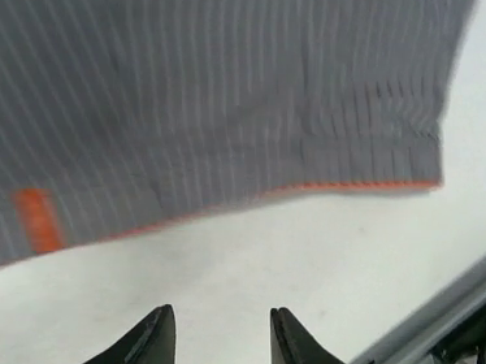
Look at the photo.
**Would the orange tag @ x=34, y=208 go between two walls 30 mm apart?**
Yes

**How much distance separates the camera from the orange tag @ x=34, y=208? No need to be exact. Reply in plain English.**
Maybe 210 mm.

**Let me check the distance from the striped cloth @ x=138, y=82 to the orange tag @ x=34, y=208. No need to be exact. Reply in plain English.**
67 mm

**What is the longest dimension of the orange tag @ x=34, y=208? No need to be exact. Reply in plain English.**
Looks like 28 mm.

